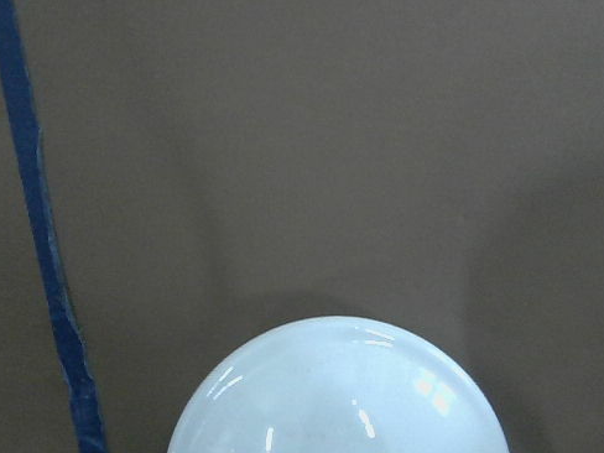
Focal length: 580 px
The surface at x=457, y=145 is how far from the surface at x=209, y=35 in cm? Answer in a sentence. In the real scene, the surface at x=209, y=35 and the surface at x=457, y=145 are separated by 9.2 cm, point to point.
What's the distance to the surface at x=551, y=258 from the camera position in cm? Answer in a sentence. The surface at x=551, y=258 sits 19.8 cm from the camera.
The surface at x=366, y=119 to the surface at x=551, y=258, how far in cm? Answer in a sentence. distance from the surface at x=366, y=119 to the surface at x=551, y=258 is roughly 7.9 cm
Let me know the depth of the surface at x=222, y=4. [cm] Answer in a sentence. The camera's distance to the surface at x=222, y=4 comes out to 19.5 cm.
What's the distance from my viewpoint to the surface at x=199, y=311 in cm? Answer in a sentence. The camera sees the surface at x=199, y=311 at a depth of 19.3 cm.
